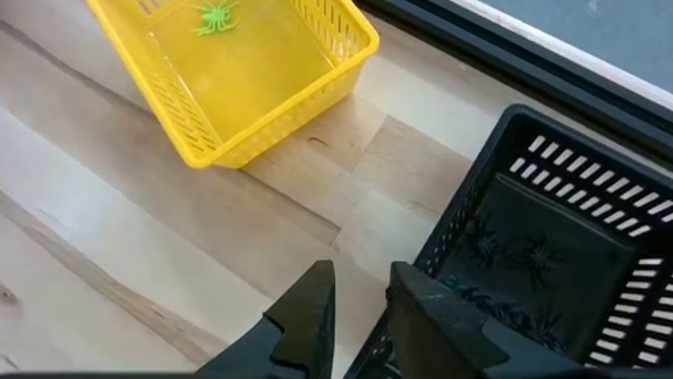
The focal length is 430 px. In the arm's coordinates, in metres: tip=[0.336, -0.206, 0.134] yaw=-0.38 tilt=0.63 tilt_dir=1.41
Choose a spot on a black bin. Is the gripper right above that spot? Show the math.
Black bin: at (544, 263)
Where the gripper would land: (387, 306)
Offset right in the image ≈ 0.085 m
Offset up in the image ≈ 0.022 m
Image right, in the arm's axes = (cos(yaw), sin(yaw)) = (cos(-0.38), sin(-0.38)) = (0.929, -0.371)
Image up, in the arm's axes = (-sin(yaw), cos(yaw)) = (0.371, 0.929)
Move = offset right * image right + offset up * image up = 0.085 * (0.929, -0.371) + 0.022 * (0.371, 0.929) = (0.087, -0.011) m
Goal = tip + move = (0.336, -0.206) + (0.087, -0.011) = (0.423, -0.217) m
Distance to move = sqrt(0.087^2 + (-0.011)^2) = 0.088 m
Lined up (within 0.02 m)? 0.088 >= 0.02, so no
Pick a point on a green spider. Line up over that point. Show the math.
Green spider: at (217, 16)
Where the gripper would land: (387, 306)
Offset right in the image ≈ -0.106 m
Offset up in the image ≈ 0.186 m
Image right, in the arm's axes = (cos(yaw), sin(yaw)) = (cos(-0.38), sin(-0.38)) = (0.929, -0.371)
Image up, in the arm's axes = (-sin(yaw), cos(yaw)) = (0.371, 0.929)
Move = offset right * image right + offset up * image up = -0.106 * (0.929, -0.371) + 0.186 * (0.371, 0.929) = (-0.029, 0.212) m
Goal = tip + move = (0.336, -0.206) + (-0.029, 0.212) = (0.307, 0.006) m
Distance to move = sqrt((-0.029)^2 + 0.212^2) = 0.214 m
Lined up already (within 0.02 m)? 0.214 >= 0.02, so no
